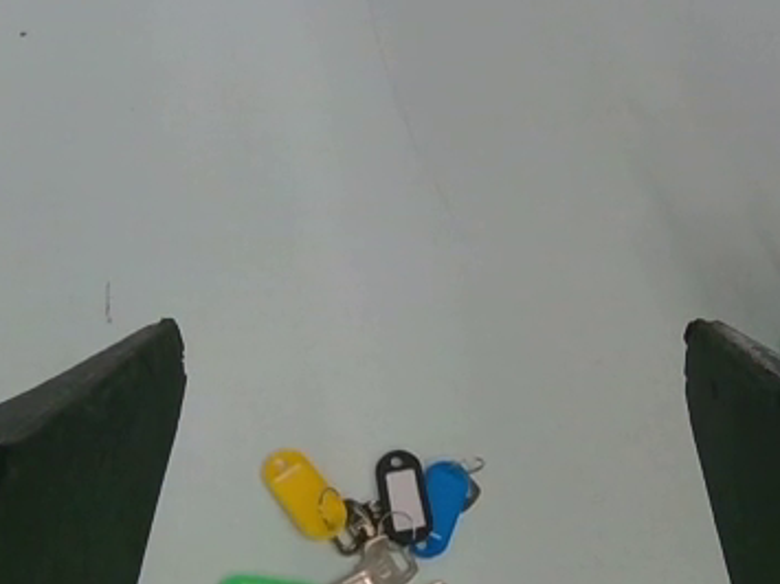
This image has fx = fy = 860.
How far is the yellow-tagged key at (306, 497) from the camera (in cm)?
40.0
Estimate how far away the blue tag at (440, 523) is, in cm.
39.9
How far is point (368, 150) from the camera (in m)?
0.543
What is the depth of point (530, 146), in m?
0.583
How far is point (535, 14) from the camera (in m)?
0.680
